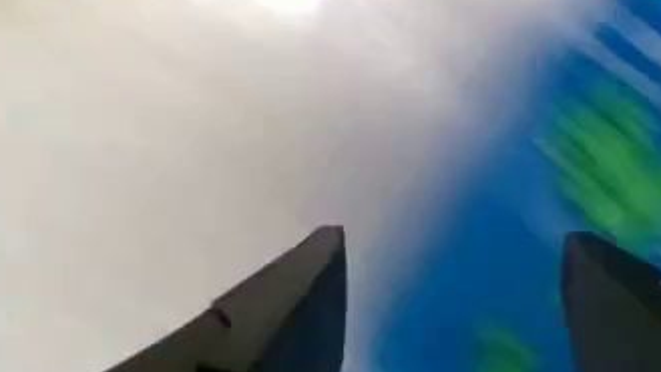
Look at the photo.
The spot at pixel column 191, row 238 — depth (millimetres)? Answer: 229mm.
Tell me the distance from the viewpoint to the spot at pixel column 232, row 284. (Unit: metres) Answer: 0.232m.
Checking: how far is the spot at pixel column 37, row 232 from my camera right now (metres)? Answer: 0.224m.
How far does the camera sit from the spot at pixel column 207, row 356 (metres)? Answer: 0.067m.
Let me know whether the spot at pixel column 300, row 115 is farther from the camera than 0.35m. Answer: No.
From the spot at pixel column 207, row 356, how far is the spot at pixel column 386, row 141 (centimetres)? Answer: 16.8cm.
